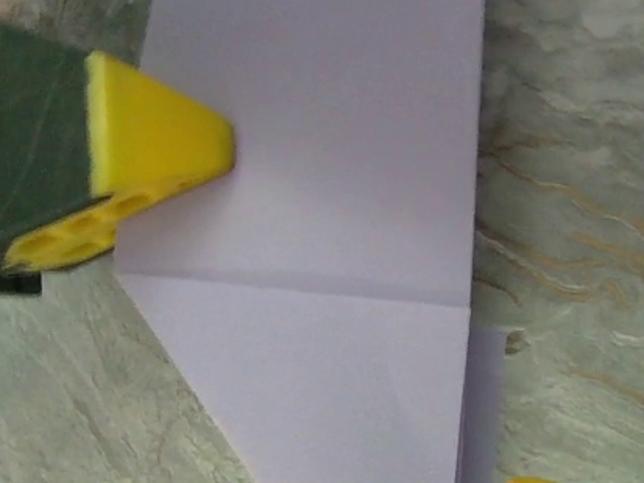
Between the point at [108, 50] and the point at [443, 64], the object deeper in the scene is the point at [108, 50].
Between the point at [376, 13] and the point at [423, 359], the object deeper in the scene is the point at [376, 13].
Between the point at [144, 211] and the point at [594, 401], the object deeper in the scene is the point at [144, 211].
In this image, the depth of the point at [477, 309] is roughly 15.7 cm.
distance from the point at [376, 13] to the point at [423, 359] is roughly 9.7 cm
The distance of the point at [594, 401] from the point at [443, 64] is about 9.4 cm.
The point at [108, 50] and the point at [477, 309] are 21.3 cm apart.
